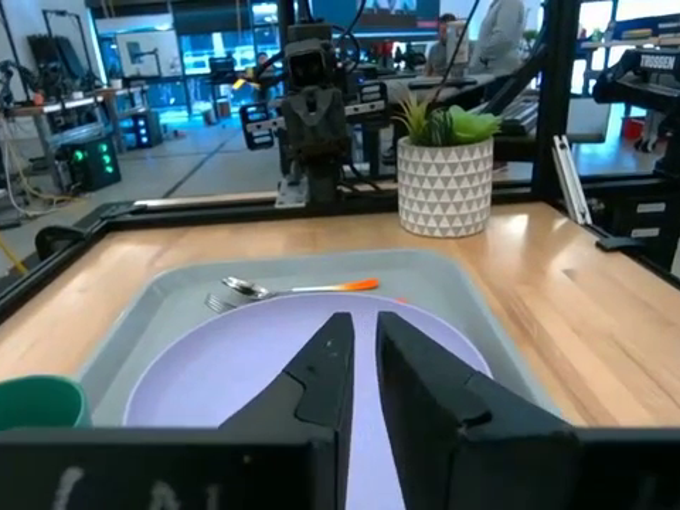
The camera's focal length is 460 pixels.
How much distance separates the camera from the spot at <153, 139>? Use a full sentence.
Measured from the camera, the spot at <153, 139> is 535.9 centimeters away.
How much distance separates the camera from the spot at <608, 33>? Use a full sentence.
Measured from the camera, the spot at <608, 33> is 490.3 centimeters away.
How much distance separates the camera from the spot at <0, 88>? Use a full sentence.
Measured from the camera, the spot at <0, 88> is 369.7 centimeters away.
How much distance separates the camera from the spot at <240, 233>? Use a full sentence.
Measured from the camera, the spot at <240, 233> is 71.1 centimeters away.
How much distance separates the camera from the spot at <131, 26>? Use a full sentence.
Measured from the camera, the spot at <131, 26> is 498.4 centimeters away.
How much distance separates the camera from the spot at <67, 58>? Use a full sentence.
Measured from the camera, the spot at <67, 58> is 468.7 centimeters away.
